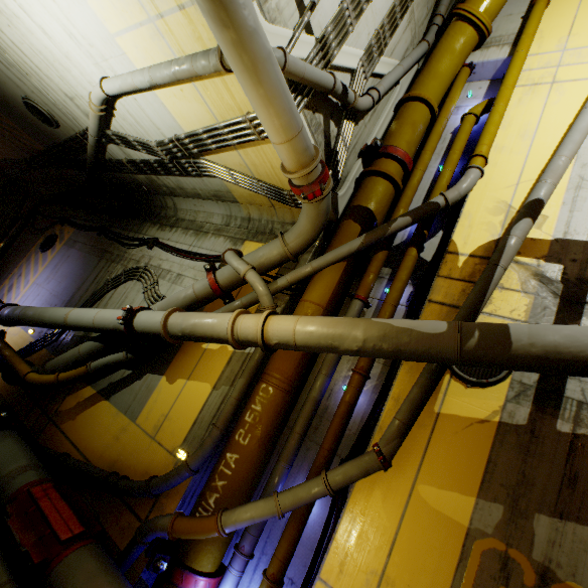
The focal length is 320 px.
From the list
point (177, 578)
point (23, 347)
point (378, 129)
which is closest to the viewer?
point (177, 578)

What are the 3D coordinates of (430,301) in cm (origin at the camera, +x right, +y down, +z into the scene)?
(214, 12, 503)

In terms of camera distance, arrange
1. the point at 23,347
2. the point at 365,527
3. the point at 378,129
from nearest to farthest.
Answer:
the point at 365,527 → the point at 378,129 → the point at 23,347

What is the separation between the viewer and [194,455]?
200 inches

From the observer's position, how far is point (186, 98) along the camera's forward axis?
212 inches

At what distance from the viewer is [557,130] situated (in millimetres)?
5614

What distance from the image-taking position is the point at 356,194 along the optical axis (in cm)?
653

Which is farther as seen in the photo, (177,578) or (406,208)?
(406,208)

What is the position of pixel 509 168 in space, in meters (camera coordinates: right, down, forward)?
(3.73, -2.16, 5.63)

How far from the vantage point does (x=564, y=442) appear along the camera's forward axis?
3573mm

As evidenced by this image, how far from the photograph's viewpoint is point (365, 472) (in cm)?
390

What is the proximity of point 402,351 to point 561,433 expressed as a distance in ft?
6.69

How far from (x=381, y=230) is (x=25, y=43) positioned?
7.37 metres

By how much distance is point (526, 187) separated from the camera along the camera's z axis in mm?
5323

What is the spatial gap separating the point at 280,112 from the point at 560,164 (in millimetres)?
4087

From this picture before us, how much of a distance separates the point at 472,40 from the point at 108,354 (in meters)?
10.4

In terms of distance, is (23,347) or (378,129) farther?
(23,347)

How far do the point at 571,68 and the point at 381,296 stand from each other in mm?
5561

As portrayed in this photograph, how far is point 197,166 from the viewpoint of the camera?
6.87 meters

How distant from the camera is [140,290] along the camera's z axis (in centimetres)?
835

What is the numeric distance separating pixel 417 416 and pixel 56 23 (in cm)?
799

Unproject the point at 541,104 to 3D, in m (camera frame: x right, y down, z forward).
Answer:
(4.55, -3.48, 6.03)

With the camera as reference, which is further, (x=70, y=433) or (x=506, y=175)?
(x=70, y=433)
